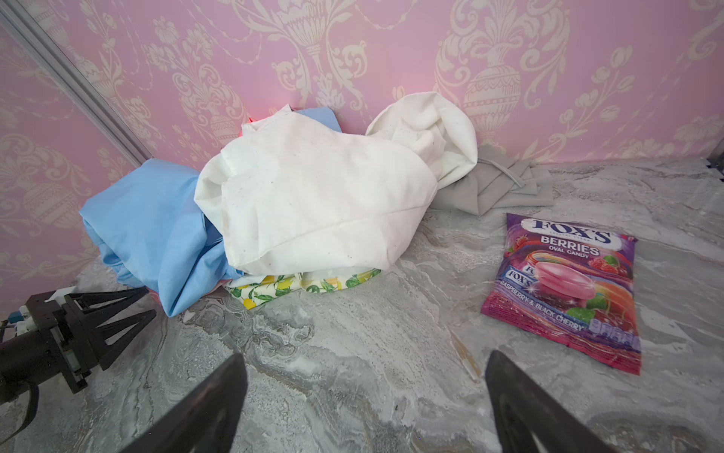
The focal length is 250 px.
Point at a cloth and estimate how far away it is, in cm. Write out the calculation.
Location: (154, 236)
Edge pixels: (125, 176), (199, 297)
Size in the image = √((199 - 125)² + (297 - 176)²) = 142 px
Physical size ≈ 20.1 cm
Depth = focal length · physical size / size in the image = 250 · 20.1 / 142 = 35.4 cm
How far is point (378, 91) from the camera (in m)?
0.441
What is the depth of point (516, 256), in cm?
30.0
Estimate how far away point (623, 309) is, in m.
0.237
